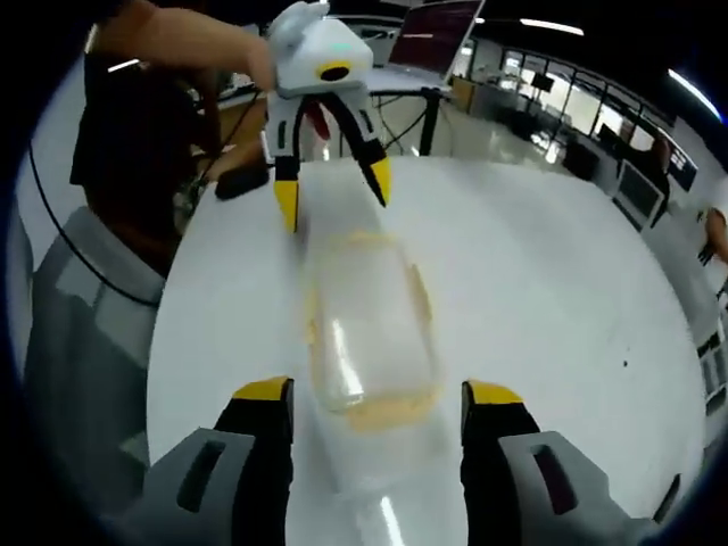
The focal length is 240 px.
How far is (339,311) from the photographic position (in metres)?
0.224

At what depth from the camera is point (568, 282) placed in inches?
10.26

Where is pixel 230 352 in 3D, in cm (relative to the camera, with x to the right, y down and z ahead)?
(-13.5, 7.0, 19.0)

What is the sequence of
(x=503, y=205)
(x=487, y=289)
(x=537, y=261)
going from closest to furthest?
(x=487, y=289) < (x=537, y=261) < (x=503, y=205)

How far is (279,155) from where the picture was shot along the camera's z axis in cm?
17.5

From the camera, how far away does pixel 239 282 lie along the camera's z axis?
0.239m

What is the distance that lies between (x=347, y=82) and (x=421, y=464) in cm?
31.5

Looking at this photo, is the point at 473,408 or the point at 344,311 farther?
the point at 344,311

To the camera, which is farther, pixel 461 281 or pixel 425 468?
pixel 461 281

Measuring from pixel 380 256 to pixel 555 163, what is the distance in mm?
4423

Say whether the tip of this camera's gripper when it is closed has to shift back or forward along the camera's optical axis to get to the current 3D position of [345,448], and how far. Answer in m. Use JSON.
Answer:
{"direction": "forward", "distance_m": 0.022}

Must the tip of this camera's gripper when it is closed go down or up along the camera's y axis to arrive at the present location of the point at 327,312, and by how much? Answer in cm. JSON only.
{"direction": "up", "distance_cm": 2.2}

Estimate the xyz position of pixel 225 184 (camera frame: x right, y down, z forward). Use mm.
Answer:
(-246, -154, 326)

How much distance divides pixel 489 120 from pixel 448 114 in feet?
3.309

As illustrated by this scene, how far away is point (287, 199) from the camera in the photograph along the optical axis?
0.191m

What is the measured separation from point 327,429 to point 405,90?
512 mm

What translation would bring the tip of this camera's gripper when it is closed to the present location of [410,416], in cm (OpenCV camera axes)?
(1.8, 5.5, 4.0)

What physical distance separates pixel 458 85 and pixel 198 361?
5.403 meters

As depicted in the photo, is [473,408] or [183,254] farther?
[183,254]

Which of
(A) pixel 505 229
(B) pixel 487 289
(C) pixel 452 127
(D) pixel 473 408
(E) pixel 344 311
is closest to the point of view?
(D) pixel 473 408

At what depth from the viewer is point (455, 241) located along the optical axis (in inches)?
11.45

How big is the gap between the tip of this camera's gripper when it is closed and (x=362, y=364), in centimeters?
7.2

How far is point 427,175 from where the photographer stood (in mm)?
393

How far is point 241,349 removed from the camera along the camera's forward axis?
0.193m

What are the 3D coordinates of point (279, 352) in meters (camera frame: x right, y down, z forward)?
(-0.084, 0.066, 0.196)

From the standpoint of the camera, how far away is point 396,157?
0.432 metres

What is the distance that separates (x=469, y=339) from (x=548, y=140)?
16.430ft
